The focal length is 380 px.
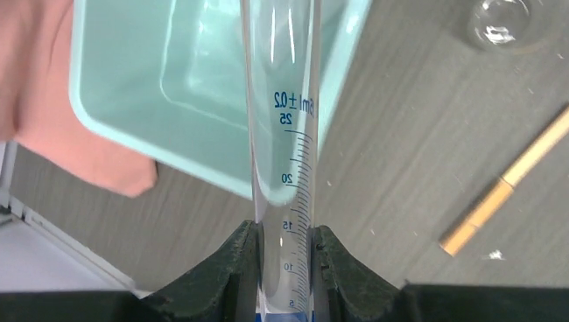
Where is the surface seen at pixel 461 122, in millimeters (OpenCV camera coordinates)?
(170, -36, 362)

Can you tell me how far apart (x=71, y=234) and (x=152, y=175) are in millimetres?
200

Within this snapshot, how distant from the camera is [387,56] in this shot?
1.211 ft

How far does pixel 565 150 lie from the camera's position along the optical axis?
0.34 metres

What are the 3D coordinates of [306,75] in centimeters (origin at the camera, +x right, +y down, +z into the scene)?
(0.7, -2.7, 12.0)

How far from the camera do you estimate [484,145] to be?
1.184 feet

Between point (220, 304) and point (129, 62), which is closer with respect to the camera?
point (220, 304)

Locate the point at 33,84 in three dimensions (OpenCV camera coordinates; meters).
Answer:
(-0.262, -0.080, 0.401)

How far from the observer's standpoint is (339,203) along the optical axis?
0.42 m

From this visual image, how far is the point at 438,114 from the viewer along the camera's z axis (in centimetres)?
36.7

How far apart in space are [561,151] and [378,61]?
0.616 feet

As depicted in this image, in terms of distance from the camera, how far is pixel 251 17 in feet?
0.39

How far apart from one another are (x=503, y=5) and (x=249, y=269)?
0.34 m

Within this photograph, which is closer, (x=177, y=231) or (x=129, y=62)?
(x=129, y=62)

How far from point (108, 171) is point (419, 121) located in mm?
363

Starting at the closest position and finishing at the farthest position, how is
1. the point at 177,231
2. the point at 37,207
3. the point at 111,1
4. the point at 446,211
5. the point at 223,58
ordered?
1. the point at 111,1
2. the point at 446,211
3. the point at 223,58
4. the point at 177,231
5. the point at 37,207

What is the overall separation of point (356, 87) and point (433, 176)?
0.12 meters

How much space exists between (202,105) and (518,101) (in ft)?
1.04

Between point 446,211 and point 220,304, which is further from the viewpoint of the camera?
point 446,211

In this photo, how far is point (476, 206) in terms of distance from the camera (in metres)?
0.37

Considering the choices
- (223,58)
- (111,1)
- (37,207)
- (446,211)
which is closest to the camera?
(111,1)

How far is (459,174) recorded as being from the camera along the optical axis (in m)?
0.37

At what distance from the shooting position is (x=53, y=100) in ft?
1.35
